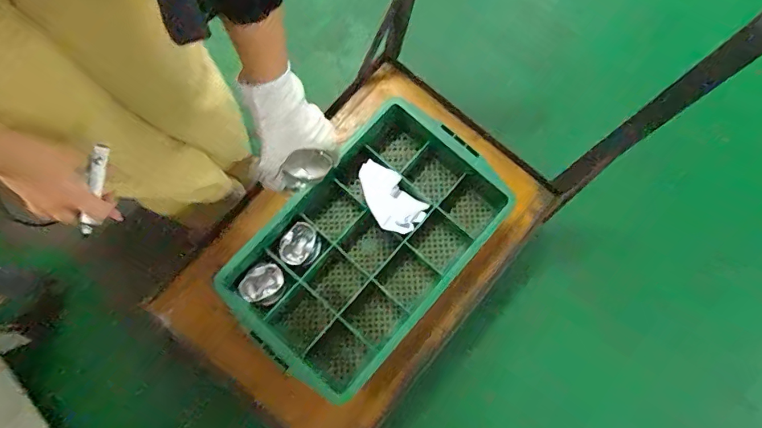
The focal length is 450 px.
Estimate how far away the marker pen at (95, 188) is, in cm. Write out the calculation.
Opposite edges: (100, 143), (87, 236)
True size parallel to the image plane ≈ 11.0 cm
Size in pixels = √((100 - 87)² + (236 - 143)²) = 94 px
Depth = focal length × true size / size in pixels = 450 × 11.0 / 94 = 52.7 cm
